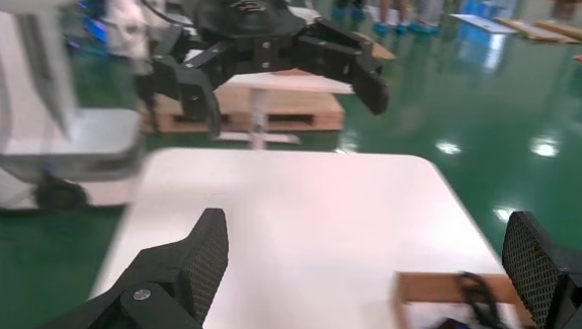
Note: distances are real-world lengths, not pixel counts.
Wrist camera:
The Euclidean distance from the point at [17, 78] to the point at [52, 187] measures 0.44 m.
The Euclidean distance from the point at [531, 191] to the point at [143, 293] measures 2.41 m.
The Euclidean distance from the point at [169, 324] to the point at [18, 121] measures 1.68 m.
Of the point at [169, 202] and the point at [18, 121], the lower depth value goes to the point at [169, 202].
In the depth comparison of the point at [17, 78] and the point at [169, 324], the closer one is the point at [169, 324].
